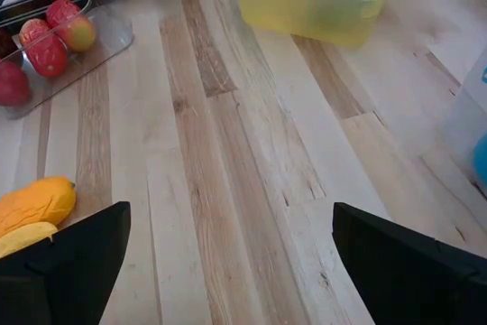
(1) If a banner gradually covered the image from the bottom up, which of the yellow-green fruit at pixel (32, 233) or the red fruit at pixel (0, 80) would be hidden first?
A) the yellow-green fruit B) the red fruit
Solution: A) the yellow-green fruit
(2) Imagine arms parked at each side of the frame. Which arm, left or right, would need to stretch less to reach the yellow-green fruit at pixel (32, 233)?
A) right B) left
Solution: B) left
